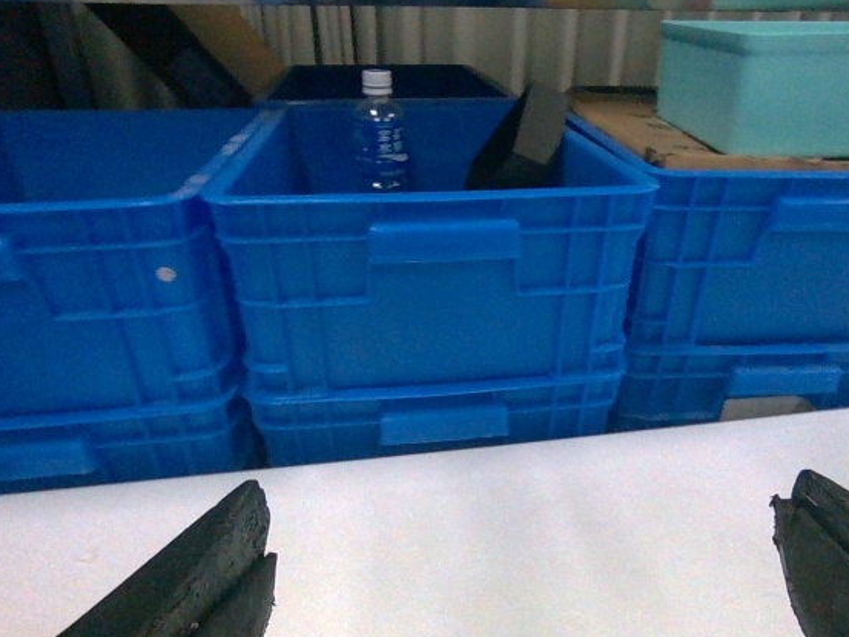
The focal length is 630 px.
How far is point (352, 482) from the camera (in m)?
0.477
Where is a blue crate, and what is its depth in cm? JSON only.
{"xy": [441, 281], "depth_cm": 45.1}
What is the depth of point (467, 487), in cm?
47.4
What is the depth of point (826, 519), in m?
0.088
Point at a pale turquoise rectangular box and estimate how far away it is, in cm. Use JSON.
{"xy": [745, 112], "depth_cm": 52.6}
